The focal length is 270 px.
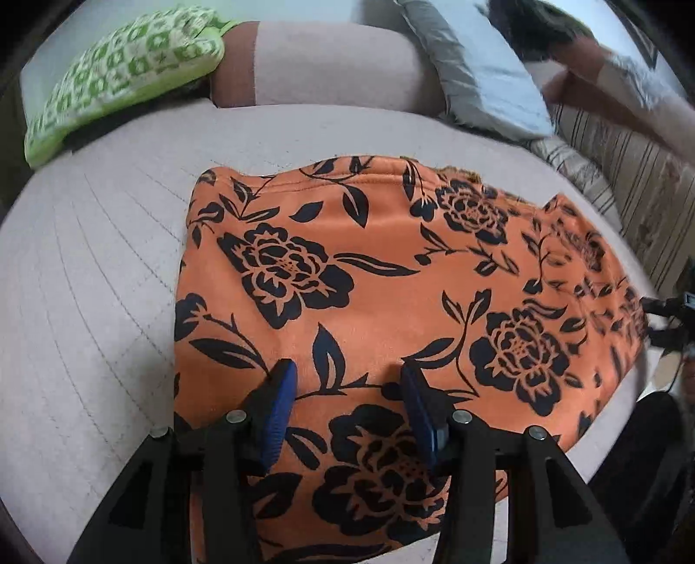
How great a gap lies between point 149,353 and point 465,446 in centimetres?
16.2

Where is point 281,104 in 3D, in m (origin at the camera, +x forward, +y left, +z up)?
(0.414, 0.131, 0.381)

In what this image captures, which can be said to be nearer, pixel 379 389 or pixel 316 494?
pixel 316 494

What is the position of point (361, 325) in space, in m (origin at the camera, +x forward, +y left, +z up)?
(0.129, -0.007, -0.014)

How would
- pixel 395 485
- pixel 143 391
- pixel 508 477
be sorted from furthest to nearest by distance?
pixel 143 391
pixel 395 485
pixel 508 477

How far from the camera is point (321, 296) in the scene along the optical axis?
0.136 m

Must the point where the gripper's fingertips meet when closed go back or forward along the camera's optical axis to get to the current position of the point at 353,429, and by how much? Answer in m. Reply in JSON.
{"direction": "back", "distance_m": 0.031}

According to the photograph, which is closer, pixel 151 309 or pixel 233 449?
pixel 233 449

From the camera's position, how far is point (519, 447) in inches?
2.46

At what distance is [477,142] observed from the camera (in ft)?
1.353

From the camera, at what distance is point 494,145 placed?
17.07 inches

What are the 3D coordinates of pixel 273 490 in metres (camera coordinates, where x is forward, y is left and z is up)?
(0.076, 0.028, -0.071)

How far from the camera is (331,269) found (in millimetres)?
149

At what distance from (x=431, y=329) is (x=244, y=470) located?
111 mm

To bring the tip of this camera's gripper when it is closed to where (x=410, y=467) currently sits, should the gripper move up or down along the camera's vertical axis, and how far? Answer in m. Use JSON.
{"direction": "down", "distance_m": 0.035}

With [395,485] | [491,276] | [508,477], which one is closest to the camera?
[508,477]

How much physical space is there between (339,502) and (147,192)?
0.300 m

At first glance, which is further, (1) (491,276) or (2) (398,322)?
(1) (491,276)

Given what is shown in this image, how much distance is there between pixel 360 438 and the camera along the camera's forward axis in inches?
3.84

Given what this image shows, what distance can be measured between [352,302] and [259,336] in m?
0.050

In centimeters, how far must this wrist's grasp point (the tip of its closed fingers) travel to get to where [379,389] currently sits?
2.3

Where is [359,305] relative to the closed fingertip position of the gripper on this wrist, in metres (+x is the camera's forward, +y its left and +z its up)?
(0.006, -0.006, 0.031)

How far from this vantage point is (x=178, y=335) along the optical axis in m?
0.099

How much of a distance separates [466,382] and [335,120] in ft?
1.321

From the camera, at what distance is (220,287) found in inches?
4.56

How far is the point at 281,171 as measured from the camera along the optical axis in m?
0.241

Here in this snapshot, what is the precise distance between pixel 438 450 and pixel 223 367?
8.4 centimetres
